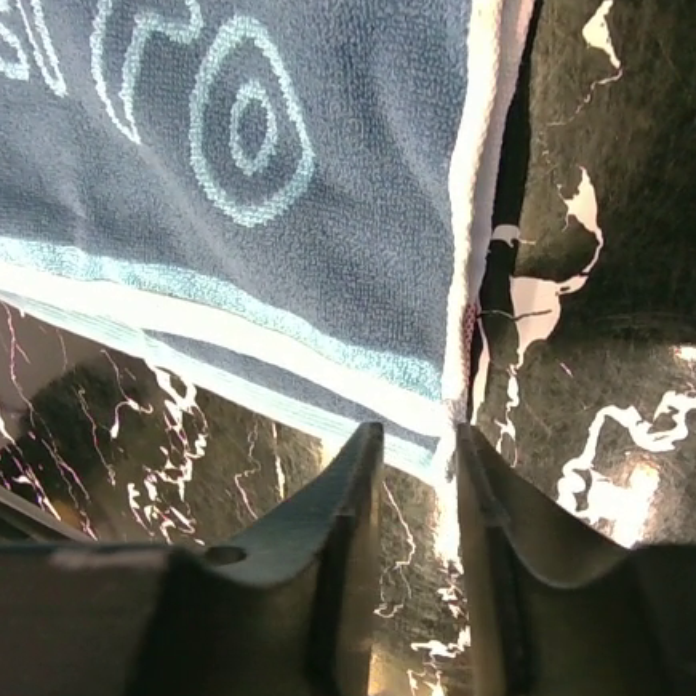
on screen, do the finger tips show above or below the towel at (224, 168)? Below.
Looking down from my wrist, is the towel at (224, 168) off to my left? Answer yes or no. Yes.
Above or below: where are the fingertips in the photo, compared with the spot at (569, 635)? Above.
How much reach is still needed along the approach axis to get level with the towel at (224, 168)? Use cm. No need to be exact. 6cm.
